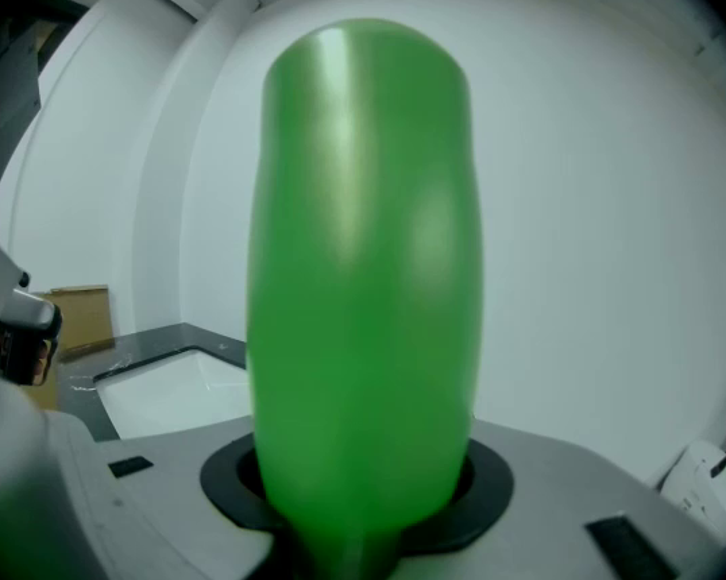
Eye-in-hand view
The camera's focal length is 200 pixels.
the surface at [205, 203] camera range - 23.6 inches.
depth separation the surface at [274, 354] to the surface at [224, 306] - 21.4 inches.
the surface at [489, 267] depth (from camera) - 15.1 inches.
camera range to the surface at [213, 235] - 23.2 inches.
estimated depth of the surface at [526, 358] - 14.3 inches.
